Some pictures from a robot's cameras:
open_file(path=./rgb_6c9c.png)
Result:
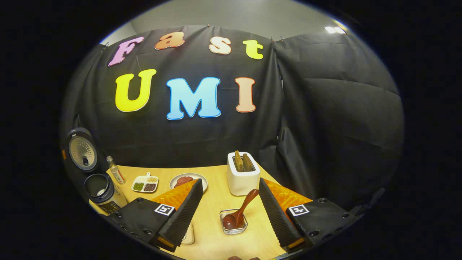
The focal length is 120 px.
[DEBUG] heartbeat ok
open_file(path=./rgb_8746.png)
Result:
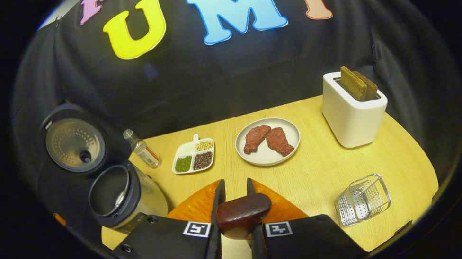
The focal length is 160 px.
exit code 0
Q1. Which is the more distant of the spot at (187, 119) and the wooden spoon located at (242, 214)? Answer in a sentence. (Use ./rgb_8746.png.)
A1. My answer is the spot at (187, 119).

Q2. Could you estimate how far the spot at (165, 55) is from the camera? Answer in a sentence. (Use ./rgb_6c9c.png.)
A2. The depth is 52.1 centimeters.

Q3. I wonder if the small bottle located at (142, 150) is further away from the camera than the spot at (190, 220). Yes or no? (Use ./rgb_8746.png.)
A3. yes

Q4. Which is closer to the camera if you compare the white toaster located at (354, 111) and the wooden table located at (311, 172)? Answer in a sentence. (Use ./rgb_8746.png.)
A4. That's the white toaster.

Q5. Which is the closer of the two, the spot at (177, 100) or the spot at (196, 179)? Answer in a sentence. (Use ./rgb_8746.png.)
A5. The spot at (196, 179) is nearer.

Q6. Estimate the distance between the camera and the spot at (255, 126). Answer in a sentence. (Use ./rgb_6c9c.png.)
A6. It's 95.8 centimeters away.

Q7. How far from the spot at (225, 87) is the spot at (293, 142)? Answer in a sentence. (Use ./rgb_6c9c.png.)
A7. My estimate is 73.4 centimeters.

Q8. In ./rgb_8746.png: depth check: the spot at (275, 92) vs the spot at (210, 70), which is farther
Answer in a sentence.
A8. The spot at (275, 92) sits farther back.

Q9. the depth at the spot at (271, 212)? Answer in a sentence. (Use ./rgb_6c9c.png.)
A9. That's 8.0 centimeters.

